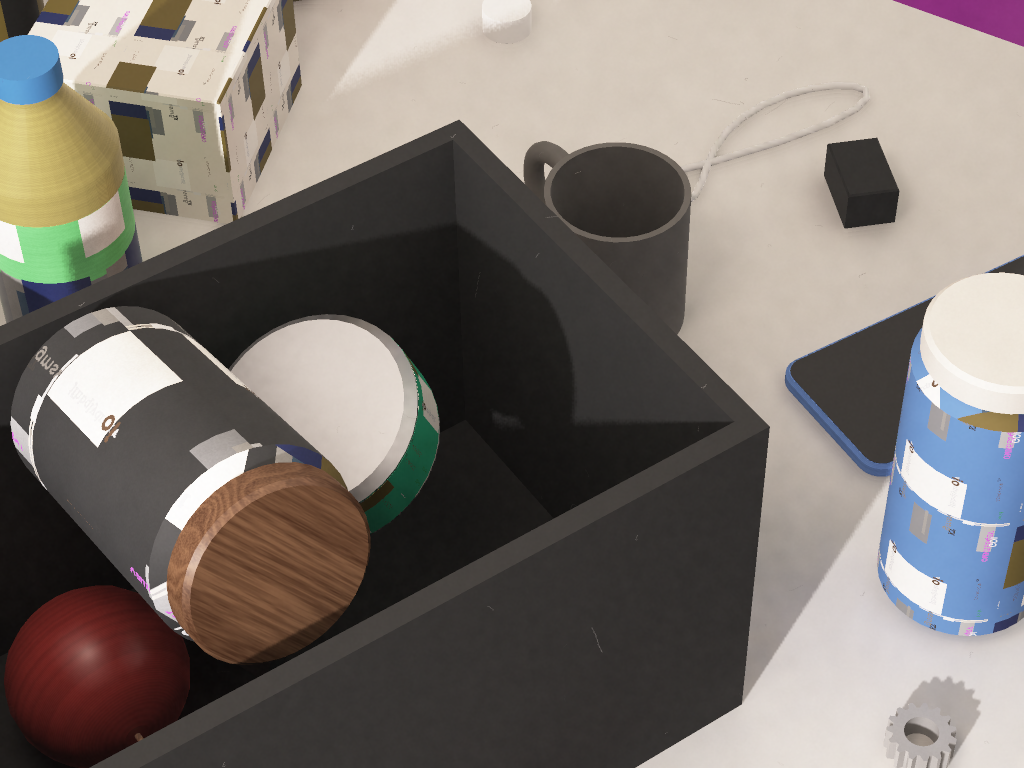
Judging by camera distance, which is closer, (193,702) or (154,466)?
(154,466)

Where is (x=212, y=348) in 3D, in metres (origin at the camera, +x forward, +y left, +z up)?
(0.908, 0.118, 0.014)

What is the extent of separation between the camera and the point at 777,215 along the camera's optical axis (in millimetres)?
1128

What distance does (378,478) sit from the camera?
84.7 cm

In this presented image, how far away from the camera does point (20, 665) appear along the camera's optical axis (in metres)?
0.875

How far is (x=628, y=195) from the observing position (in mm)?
1070

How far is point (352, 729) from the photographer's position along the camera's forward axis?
0.774 meters

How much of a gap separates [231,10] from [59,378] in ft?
1.151

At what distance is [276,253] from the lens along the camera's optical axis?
895mm

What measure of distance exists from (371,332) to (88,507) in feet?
0.451

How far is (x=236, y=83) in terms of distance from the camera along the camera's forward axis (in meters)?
1.090

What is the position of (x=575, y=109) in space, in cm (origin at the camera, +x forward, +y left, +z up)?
(118.4, -3.3, 14.1)

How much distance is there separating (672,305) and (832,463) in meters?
0.104

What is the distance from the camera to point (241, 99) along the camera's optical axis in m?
1.102

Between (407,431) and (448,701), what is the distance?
0.108m

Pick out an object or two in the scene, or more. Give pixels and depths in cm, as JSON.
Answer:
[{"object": "box", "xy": [183, 91], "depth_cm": 107.6}, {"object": "gear", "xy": [923, 726], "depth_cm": 91.8}]

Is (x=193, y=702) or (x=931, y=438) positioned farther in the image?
(x=193, y=702)

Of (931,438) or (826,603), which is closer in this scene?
(931,438)
